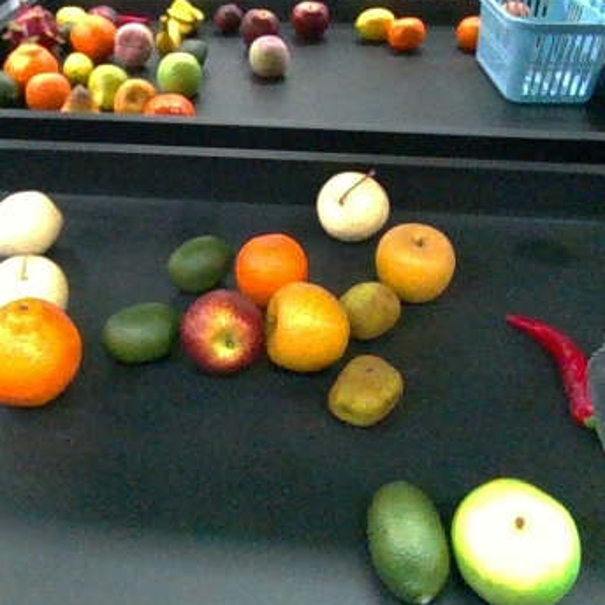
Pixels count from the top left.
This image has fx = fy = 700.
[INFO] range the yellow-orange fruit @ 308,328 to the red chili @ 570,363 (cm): 25.5
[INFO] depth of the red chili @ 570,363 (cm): 66.8
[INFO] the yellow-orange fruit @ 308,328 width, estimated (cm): 8.0
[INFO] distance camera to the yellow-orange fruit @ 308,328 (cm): 66.8
